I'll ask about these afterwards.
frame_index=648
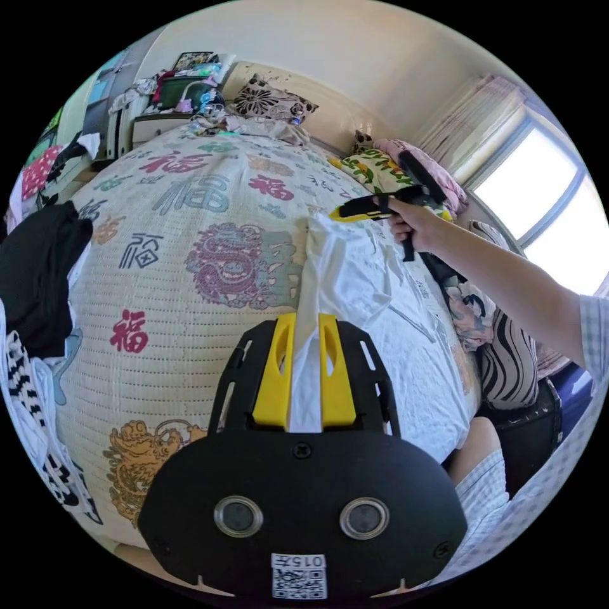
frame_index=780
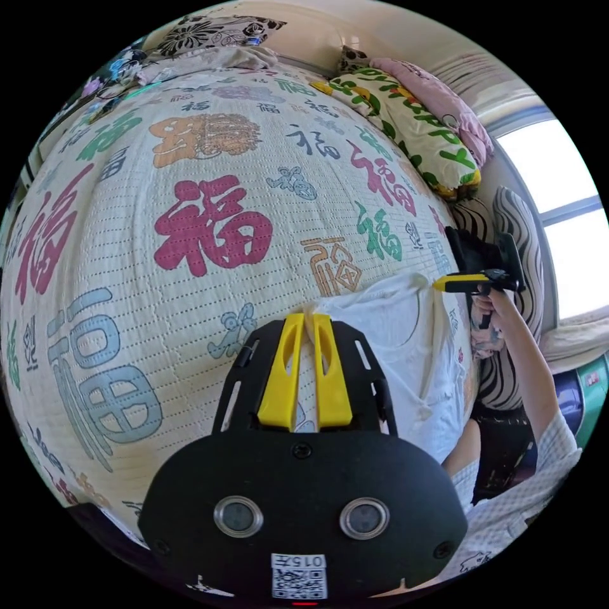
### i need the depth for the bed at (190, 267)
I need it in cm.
About 15 centimetres

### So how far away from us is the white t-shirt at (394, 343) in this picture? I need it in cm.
About 27 centimetres

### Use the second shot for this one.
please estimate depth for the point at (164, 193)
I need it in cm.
About 14 centimetres

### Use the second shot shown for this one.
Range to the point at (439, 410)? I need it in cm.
About 31 centimetres

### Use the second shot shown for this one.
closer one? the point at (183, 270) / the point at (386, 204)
The point at (183, 270)

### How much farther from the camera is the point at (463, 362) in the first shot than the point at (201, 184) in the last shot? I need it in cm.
33 centimetres

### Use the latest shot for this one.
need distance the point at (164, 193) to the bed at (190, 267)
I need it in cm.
About 11 centimetres

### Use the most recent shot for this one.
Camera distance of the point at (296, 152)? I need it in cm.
About 24 centimetres

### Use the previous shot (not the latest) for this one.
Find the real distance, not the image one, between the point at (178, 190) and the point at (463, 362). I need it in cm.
About 101 centimetres

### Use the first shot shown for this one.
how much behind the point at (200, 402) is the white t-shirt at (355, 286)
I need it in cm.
About 21 centimetres

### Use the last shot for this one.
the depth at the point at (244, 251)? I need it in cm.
About 18 centimetres

